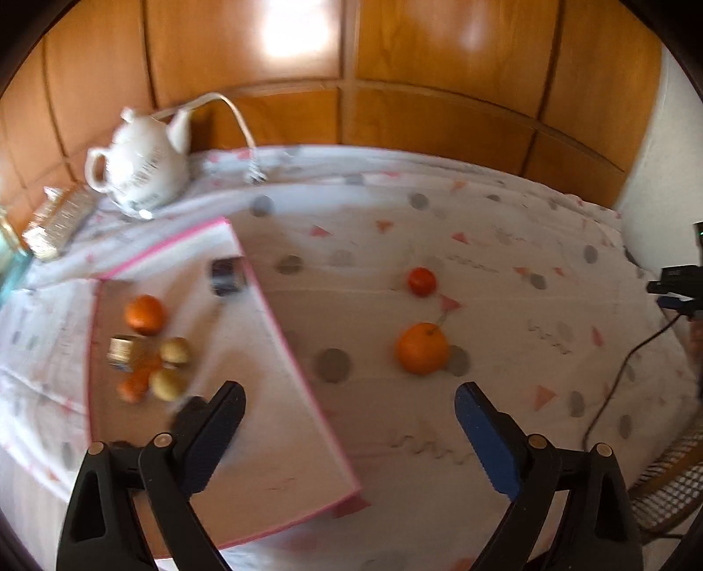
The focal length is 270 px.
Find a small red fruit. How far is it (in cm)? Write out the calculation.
Location: (422, 281)
Endpoints: (406, 282), (437, 282)
Apparent size = 437 - 406 = 31 px
Physical size: about 3.0 cm
Depth = focal length * physical size / apparent size = 270 * 3.0 / 31 = 26.1 cm
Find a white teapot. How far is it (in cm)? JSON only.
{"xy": [141, 175], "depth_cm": 29.3}
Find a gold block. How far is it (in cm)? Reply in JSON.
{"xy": [121, 349], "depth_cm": 16.7}
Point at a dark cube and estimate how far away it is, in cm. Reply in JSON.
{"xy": [226, 276], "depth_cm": 21.9}
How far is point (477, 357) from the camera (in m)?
0.220
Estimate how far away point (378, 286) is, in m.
0.266
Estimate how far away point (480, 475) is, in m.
0.154
